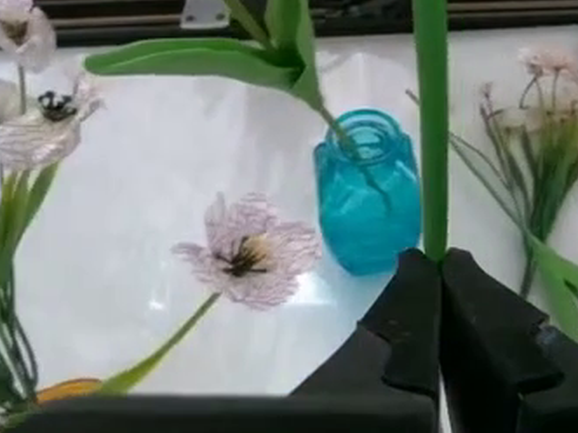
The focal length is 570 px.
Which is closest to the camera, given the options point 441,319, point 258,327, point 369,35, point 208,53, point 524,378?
point 524,378

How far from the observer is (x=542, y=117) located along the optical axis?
44.5 cm

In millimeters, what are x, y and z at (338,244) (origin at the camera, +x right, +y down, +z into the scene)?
(33, 18, 361)

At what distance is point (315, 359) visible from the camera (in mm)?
390

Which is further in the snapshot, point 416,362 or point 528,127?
point 528,127

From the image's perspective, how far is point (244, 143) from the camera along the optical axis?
519 mm

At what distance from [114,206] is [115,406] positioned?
0.48 metres

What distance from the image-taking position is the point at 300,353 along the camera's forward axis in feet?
1.30

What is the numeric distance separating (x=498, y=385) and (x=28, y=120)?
177mm

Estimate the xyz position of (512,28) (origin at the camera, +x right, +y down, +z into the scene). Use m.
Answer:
(0.234, -0.198, 0.555)

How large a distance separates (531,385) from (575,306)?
348 millimetres

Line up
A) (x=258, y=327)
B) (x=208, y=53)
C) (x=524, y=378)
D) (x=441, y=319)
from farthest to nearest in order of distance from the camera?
(x=258, y=327) > (x=208, y=53) > (x=441, y=319) > (x=524, y=378)

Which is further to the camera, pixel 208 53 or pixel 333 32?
pixel 333 32

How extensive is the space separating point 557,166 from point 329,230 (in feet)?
0.68

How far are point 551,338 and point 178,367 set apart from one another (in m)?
0.36

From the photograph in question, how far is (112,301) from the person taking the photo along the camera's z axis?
445mm

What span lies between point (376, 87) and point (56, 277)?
317 mm

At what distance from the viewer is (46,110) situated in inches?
7.66

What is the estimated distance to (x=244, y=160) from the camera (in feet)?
1.66

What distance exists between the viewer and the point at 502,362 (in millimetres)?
63

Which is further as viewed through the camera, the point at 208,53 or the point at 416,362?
the point at 208,53

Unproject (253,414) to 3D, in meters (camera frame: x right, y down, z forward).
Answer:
(-0.002, 0.012, 0.036)

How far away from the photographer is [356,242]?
1.177ft
